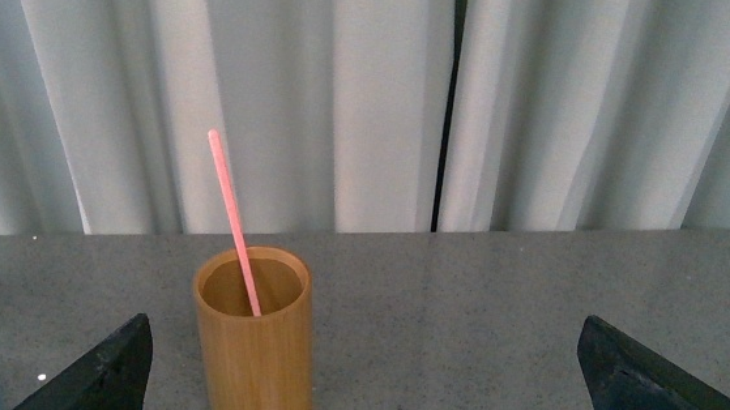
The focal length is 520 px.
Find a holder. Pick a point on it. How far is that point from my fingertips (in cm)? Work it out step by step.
Where the fingertips would meet: pixel (354, 329), depth ≈ 10.0 cm
Holder: pixel (253, 376), depth ≈ 34.8 cm
Forward = object depth − fingertip depth = 34.8 − 10.0 = 24.8 cm
Right of the fingertips ≈ -4.8 cm
Down from the fingertips ≈ 8.7 cm
Straight-line distance = √(forward² + right² + down²) = √(24.8² + (-4.8)² + 8.7²) = 26.7 cm
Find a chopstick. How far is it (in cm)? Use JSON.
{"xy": [231, 220], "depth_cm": 37.9}
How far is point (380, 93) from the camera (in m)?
0.555
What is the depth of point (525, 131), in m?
0.618
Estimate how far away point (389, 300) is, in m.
0.534
